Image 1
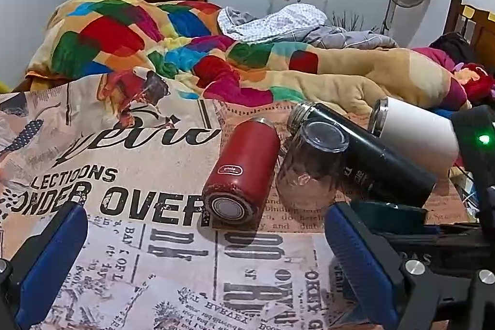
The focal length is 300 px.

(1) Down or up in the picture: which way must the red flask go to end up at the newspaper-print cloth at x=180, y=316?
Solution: down
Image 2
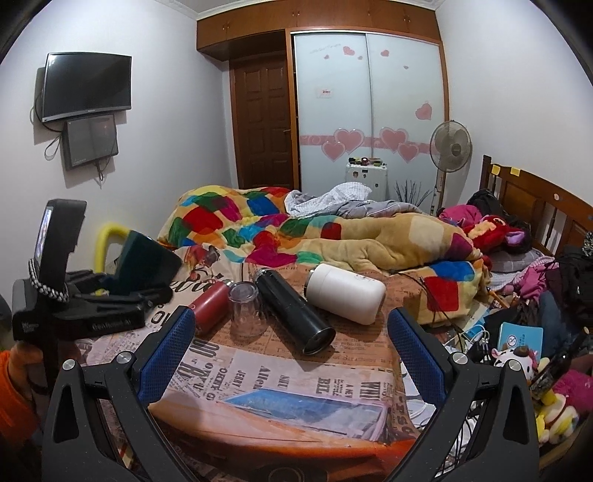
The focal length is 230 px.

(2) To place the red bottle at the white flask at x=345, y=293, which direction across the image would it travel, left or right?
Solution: right
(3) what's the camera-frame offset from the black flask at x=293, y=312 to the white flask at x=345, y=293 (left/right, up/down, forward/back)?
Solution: right by 92mm / up by 28mm / forward by 13mm
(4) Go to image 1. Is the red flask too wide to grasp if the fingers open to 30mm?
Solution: yes
